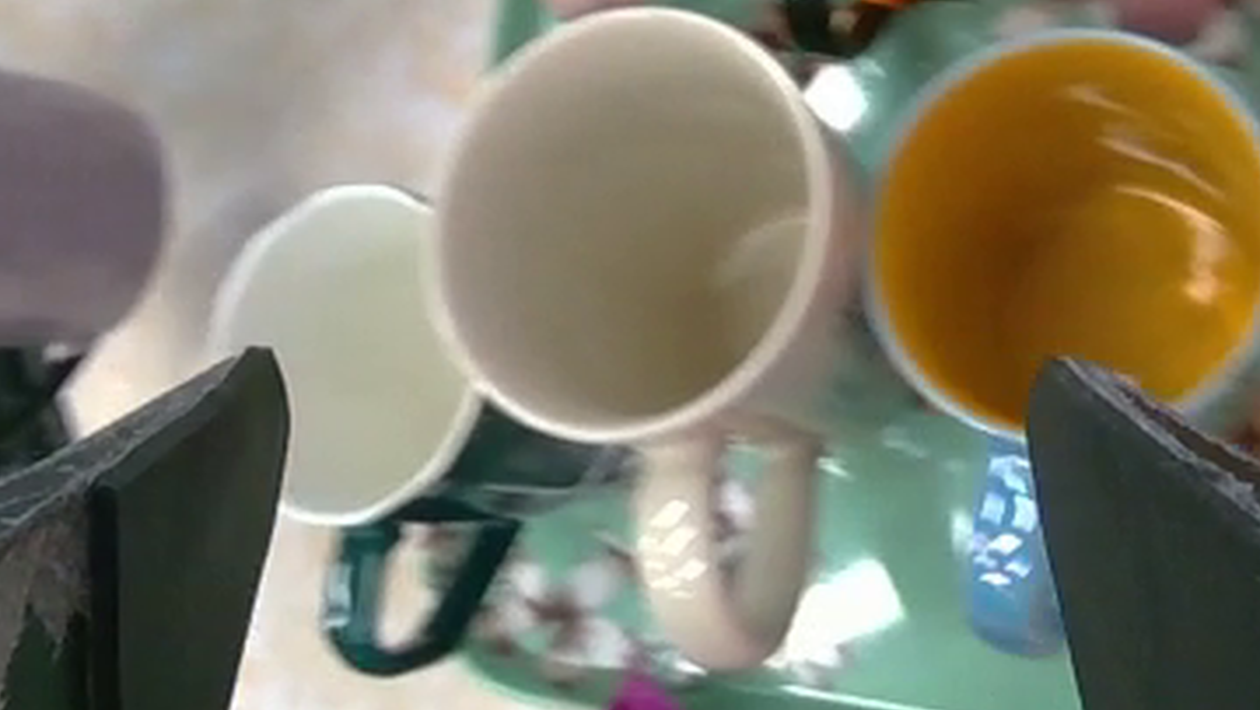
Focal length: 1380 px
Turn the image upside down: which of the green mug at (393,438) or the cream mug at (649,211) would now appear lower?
the cream mug
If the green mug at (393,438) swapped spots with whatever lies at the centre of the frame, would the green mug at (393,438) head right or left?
right
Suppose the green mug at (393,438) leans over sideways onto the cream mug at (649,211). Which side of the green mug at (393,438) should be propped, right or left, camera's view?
right
